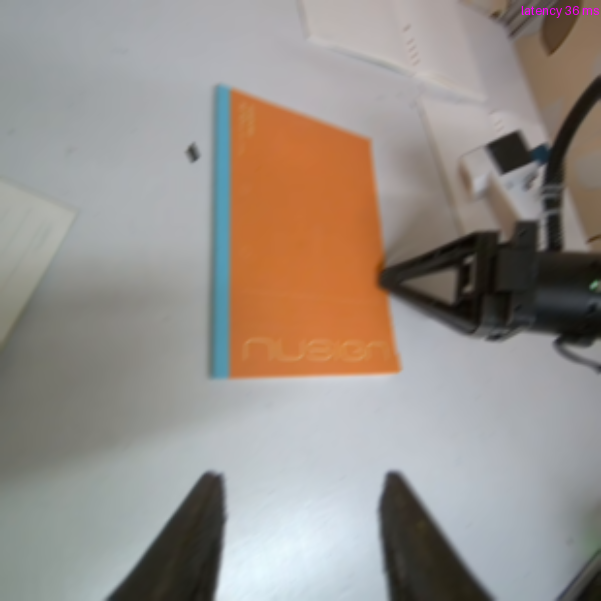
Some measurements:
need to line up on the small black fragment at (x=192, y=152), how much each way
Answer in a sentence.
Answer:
Move 8.0 cm left and 6.8 cm up to align with the small black fragment at (x=192, y=152).
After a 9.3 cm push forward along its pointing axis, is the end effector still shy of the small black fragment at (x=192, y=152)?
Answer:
yes
